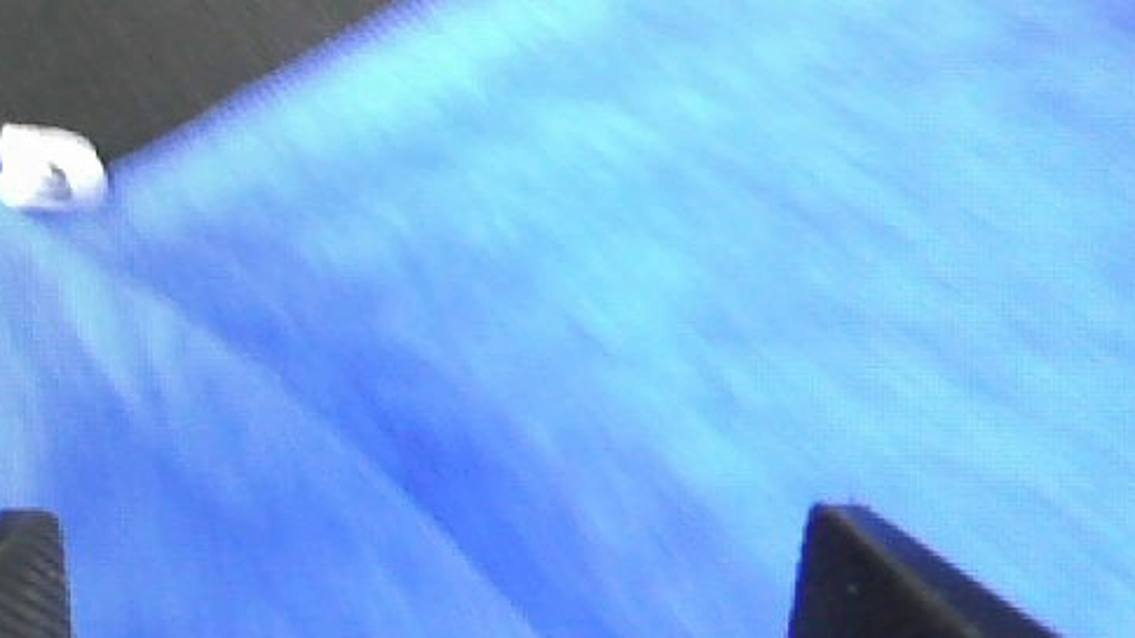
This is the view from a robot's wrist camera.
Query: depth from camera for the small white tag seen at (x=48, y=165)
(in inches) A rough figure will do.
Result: about 10 in
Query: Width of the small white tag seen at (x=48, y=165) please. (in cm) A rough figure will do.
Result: about 2 cm
